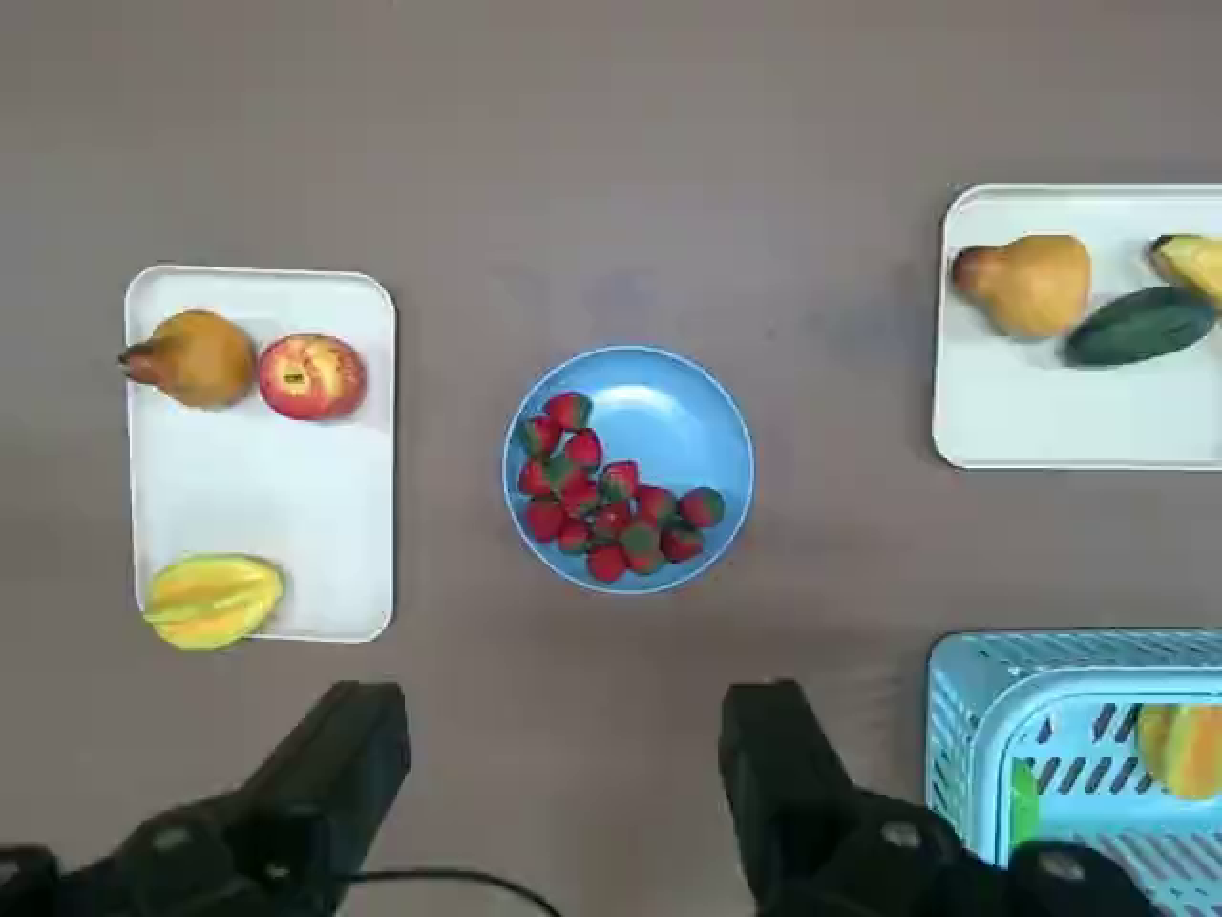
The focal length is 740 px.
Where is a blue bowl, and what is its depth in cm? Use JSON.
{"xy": [663, 415], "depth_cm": 59.8}
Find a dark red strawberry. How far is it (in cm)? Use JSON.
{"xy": [566, 409], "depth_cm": 57.5}
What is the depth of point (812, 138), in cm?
57.2
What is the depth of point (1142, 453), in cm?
59.6
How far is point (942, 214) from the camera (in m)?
0.577
